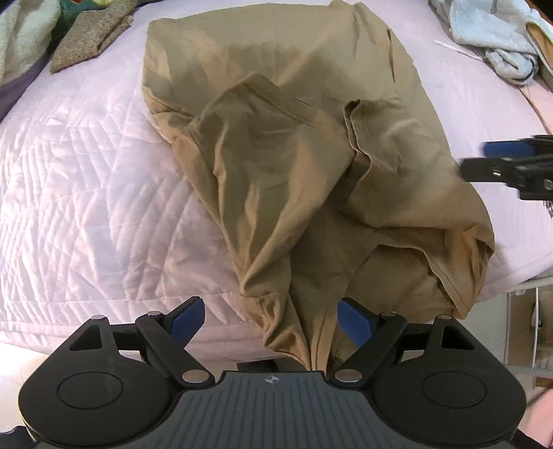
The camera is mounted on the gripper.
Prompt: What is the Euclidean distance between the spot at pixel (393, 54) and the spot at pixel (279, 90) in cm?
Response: 26.3 centimeters

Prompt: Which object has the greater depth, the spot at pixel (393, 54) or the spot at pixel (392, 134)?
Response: the spot at pixel (393, 54)

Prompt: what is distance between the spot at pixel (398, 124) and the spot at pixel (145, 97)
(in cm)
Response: 32.5 centimeters

